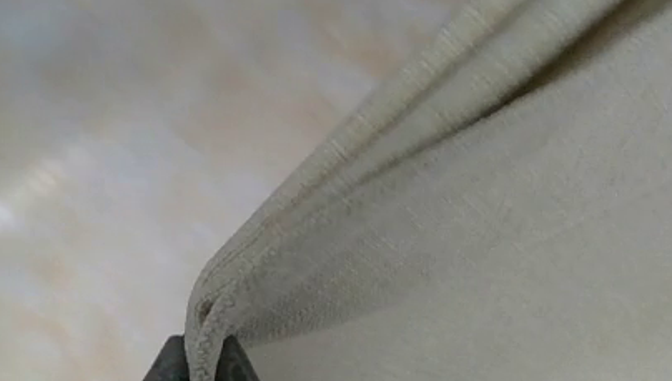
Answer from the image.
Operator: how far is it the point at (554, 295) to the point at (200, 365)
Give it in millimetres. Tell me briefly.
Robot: Close to 178 millimeters.
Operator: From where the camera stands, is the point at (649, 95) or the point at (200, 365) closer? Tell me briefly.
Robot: The point at (200, 365) is closer.
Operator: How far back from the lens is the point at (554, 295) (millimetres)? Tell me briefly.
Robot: Depth: 269 millimeters.
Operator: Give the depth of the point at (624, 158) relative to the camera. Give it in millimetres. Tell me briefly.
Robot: 280 millimeters, roughly.
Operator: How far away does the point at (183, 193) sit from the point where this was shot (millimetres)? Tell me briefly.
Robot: I'd estimate 273 millimeters.
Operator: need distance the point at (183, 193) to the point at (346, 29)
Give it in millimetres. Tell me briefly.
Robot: Roughly 92 millimeters.
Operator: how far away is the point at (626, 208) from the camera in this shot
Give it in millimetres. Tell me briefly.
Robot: About 282 millimeters from the camera.
